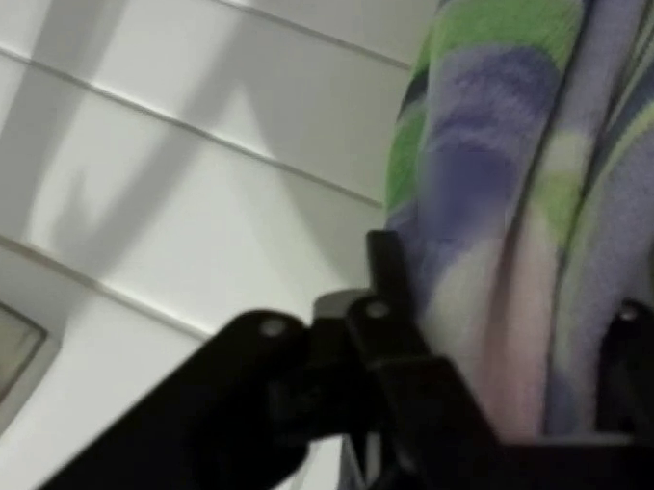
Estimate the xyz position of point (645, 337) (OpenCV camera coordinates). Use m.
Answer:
(0.053, 0.015, 0.118)

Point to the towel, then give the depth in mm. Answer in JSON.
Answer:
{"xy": [604, 131], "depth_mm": 147}

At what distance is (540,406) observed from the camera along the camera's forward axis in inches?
5.18

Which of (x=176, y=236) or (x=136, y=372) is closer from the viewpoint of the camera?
(x=136, y=372)

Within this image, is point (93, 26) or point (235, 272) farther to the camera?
point (93, 26)

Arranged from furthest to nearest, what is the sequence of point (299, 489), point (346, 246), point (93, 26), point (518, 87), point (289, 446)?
point (93, 26)
point (346, 246)
point (299, 489)
point (518, 87)
point (289, 446)

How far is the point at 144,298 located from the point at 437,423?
16.5cm

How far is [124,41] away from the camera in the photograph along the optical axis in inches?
11.86

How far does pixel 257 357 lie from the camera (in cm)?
11.2

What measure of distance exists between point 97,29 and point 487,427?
0.892 ft

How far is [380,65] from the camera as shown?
1.006ft

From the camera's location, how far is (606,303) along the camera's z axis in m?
0.129

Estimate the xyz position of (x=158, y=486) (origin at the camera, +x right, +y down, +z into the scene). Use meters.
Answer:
(-0.020, 0.029, 0.087)

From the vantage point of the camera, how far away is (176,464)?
0.296ft

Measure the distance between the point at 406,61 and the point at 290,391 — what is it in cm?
22.4

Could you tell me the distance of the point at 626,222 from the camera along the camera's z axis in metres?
0.136

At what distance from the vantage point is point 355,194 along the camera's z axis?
0.268 meters
